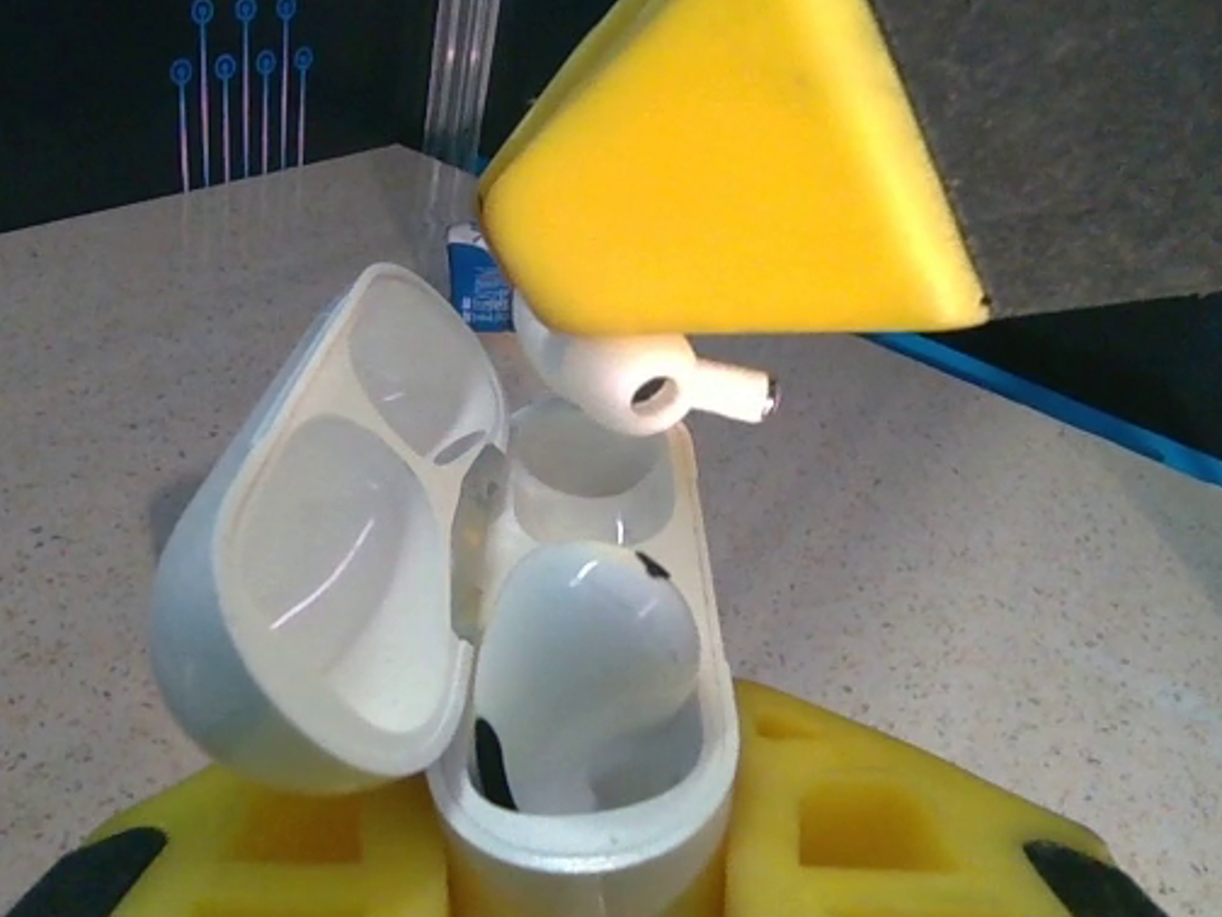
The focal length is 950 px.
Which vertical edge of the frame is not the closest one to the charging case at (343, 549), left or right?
Right.
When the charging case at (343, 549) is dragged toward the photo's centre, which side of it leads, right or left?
Right.
